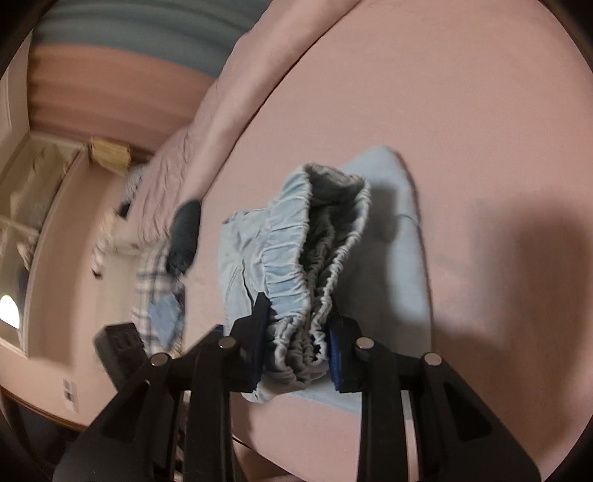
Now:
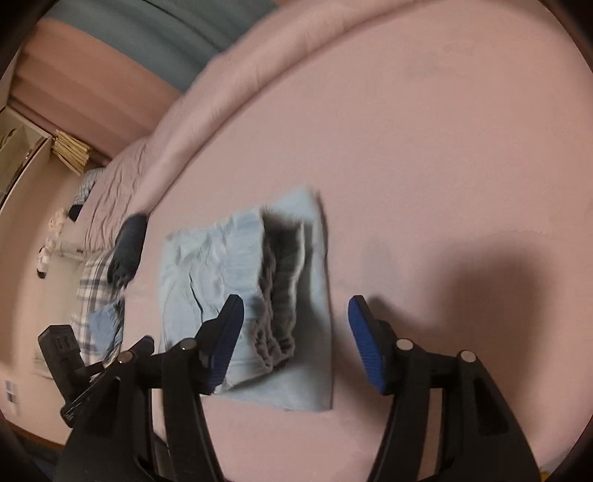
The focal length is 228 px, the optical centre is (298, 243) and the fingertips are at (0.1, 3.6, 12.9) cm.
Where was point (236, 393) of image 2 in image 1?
[307, 393]
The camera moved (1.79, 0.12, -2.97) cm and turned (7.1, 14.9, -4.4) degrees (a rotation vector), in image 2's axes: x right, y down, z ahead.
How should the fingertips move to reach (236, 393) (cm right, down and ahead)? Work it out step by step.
Match in image 1: (307, 393)
Lens distortion: too large to triangulate
Depth ≈ 15.3 cm
Right of the camera ≈ -5.1 cm
Down from the camera ≈ 12.4 cm
Offset = (right, down, depth) − fingertips = (-5.1, 12.4, 15.3) − (0.1, 3.6, 12.9) = (-5.2, 8.8, 2.4) cm
Between the fingers? no
